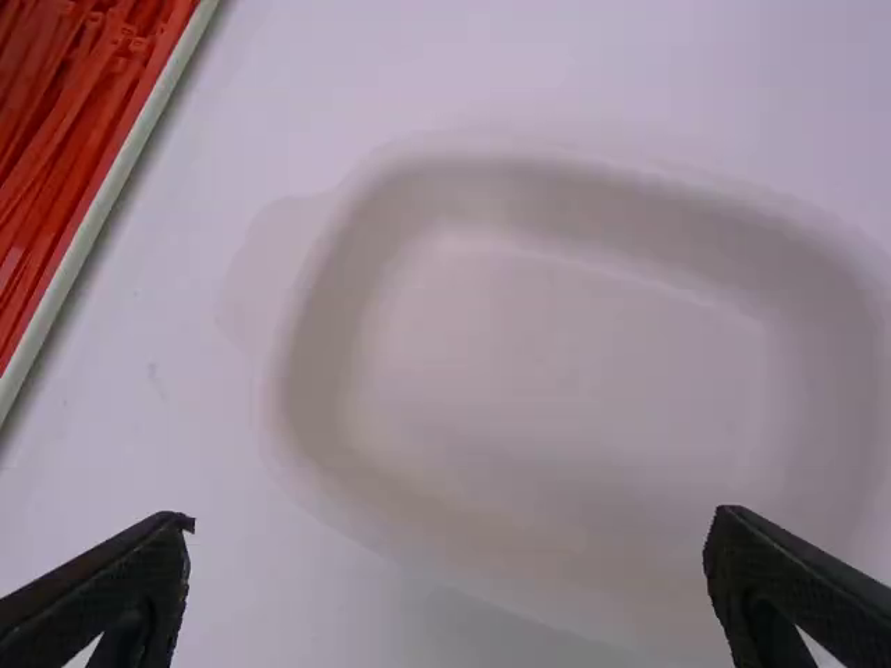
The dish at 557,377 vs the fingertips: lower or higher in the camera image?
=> Higher
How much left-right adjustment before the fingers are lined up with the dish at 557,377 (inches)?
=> 1.6 inches to the right
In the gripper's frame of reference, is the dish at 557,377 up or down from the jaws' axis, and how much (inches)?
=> 1.1 inches down
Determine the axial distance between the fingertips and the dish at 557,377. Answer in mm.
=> Around 106 millimeters
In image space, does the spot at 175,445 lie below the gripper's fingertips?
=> No
